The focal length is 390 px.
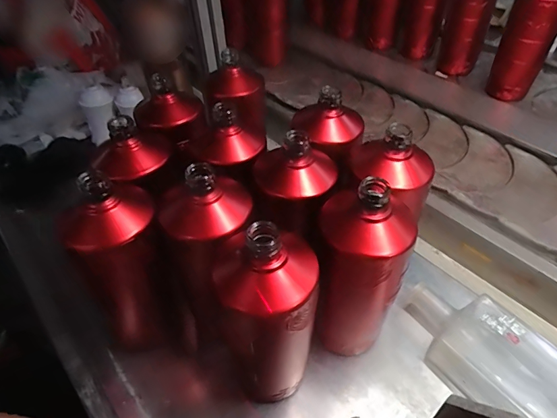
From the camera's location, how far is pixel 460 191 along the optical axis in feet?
1.910

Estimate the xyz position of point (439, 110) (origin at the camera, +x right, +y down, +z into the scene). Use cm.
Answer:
(30.4, -18.6, 74.3)

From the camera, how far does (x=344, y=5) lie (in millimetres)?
1006

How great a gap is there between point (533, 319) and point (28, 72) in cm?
89.2

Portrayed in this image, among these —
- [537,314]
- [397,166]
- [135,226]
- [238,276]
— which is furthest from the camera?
[537,314]

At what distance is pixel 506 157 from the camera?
0.632 m

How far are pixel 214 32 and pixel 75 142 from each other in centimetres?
32.2

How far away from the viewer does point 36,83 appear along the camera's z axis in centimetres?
74.9

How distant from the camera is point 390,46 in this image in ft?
3.277

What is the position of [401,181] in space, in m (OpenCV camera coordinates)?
(0.119, -0.026, 0.380)

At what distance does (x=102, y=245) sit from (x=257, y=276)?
0.136 m

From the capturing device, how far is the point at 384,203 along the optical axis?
31.6cm

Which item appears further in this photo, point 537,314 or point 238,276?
point 537,314

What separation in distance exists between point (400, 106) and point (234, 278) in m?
0.589

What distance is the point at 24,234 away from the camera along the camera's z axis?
0.571m

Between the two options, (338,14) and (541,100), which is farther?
(338,14)

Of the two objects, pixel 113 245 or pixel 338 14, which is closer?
pixel 113 245

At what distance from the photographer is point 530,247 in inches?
19.81

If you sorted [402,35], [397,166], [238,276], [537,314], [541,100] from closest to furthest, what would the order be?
[238,276] < [397,166] < [537,314] < [541,100] < [402,35]

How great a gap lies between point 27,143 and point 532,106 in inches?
37.08

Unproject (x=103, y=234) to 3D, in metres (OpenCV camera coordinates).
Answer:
(-0.144, 0.021, 0.323)

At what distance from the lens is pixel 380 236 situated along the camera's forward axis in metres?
0.319

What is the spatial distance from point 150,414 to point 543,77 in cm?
93.7
